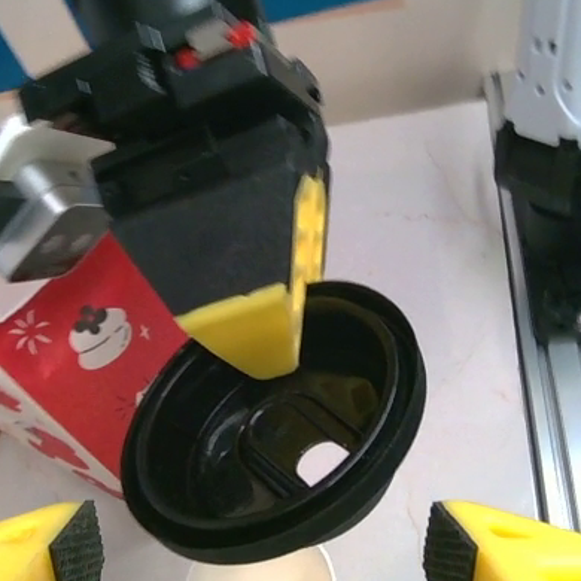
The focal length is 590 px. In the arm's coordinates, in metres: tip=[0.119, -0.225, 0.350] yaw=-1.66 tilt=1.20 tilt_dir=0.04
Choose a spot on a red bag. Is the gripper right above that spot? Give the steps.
Red bag: pixel (57, 344)
Spot straight below the gripper: below the image
Gap right in the image ~ -0.162 m
Gap up in the image ~ 0.175 m
Image right, in the arm's axes = (cos(yaw), sin(yaw)) = (cos(-1.66), sin(-1.66)) = (-0.089, -0.996)
Image up, in the arm's axes = (-sin(yaw), cos(yaw)) = (0.996, -0.089)
Move = gap right * image right + gap up * image up = -0.162 * (-0.089, -0.996) + 0.175 * (0.996, -0.089) = (0.189, 0.146) m
Goal = tip + move = (0.119, -0.225) + (0.189, 0.146) = (0.308, -0.079) m
Distance to move = sqrt(0.189**2 + 0.146**2) = 0.239 m
Lined up (within 0.02 m)? 0.239 >= 0.02, so no
